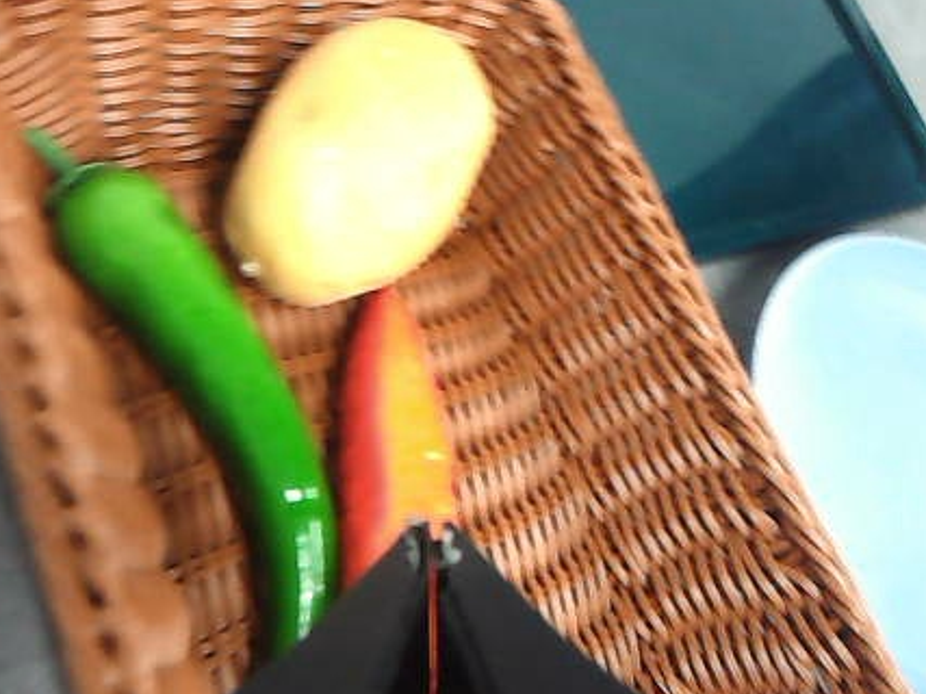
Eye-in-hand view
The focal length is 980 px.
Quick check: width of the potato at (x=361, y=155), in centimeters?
about 6.2 centimeters
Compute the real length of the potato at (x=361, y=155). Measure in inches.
about 3.4 inches
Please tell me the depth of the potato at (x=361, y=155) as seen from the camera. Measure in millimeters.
about 253 millimeters
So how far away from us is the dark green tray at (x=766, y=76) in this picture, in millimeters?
about 444 millimeters
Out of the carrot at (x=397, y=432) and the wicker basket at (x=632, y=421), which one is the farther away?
the wicker basket
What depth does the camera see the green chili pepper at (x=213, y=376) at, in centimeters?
about 24.5 centimeters
